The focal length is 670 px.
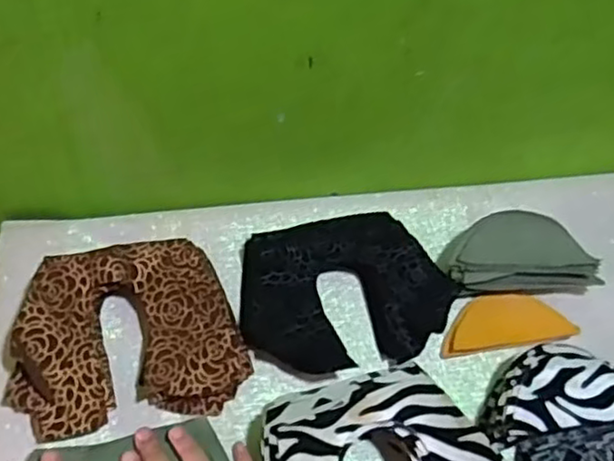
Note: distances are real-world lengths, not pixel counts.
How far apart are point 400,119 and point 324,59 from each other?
0.102 metres

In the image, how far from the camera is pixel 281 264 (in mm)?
552

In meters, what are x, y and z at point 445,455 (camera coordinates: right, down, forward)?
(0.092, 0.149, 0.467)

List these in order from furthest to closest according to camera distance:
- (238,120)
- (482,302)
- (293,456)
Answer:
(482,302) → (238,120) → (293,456)

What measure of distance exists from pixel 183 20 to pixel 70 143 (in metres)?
0.157

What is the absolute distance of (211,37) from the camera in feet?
1.473

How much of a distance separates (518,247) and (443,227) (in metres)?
0.076

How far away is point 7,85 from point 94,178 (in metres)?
0.121

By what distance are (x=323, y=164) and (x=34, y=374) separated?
28.8cm

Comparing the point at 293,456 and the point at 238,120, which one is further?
the point at 238,120

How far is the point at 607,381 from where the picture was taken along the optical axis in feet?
1.718

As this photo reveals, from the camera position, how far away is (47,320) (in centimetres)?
50.0

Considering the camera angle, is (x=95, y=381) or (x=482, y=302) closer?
(x=95, y=381)

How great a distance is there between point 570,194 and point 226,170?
1.033 feet

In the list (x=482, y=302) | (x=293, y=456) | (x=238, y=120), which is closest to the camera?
(x=293, y=456)

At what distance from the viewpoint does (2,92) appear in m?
0.465

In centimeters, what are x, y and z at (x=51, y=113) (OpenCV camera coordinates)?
(-19.4, -8.8, 49.1)

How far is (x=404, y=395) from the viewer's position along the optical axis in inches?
19.16

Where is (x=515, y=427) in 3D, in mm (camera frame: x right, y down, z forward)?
(148, 139, 498)

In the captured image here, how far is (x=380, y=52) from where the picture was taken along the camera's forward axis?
488 mm

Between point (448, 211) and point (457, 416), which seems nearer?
point (457, 416)

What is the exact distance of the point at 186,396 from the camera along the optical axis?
0.505m

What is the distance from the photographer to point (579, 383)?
51.6 centimetres
